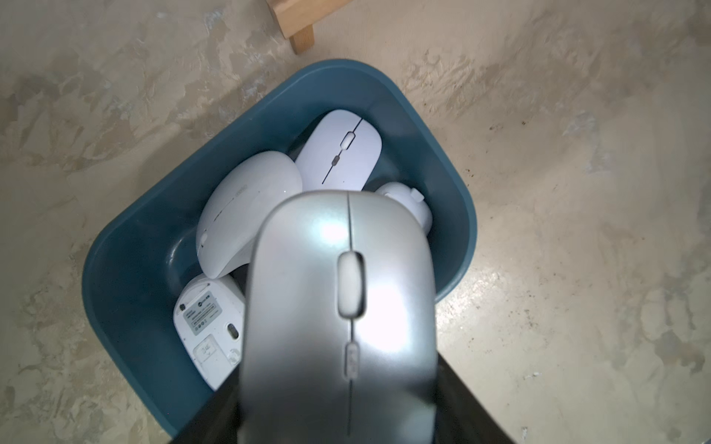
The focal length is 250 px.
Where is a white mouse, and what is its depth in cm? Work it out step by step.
Location: (337, 159)
Opposite edges: (307, 140), (369, 174)
Apparent span = sqrt((369 - 307)^2 + (174 - 140)^2) = 71 px
True span ≈ 5.3 cm
Distance from the camera = focal length * true span / apparent span = 250 * 5.3 / 71 = 18.7 cm
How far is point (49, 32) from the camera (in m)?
0.206
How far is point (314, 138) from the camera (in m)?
0.192
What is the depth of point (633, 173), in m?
0.222
